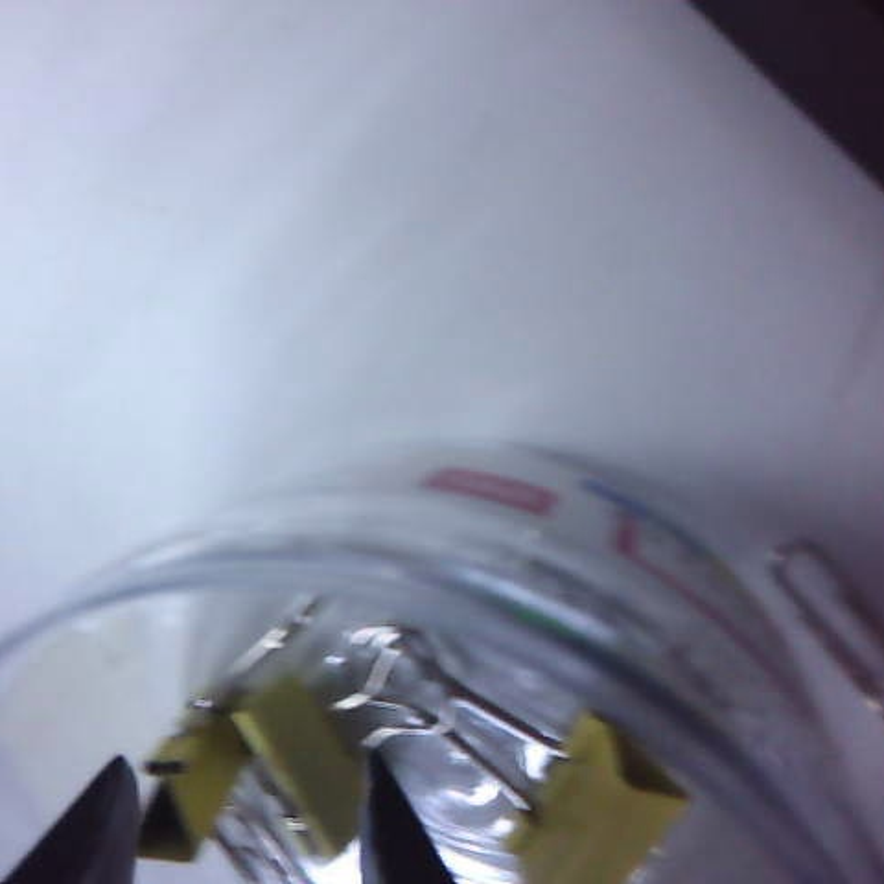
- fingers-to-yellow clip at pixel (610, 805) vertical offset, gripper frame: 1.7 cm down
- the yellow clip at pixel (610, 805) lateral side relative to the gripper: right
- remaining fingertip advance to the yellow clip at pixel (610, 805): 0.8 cm
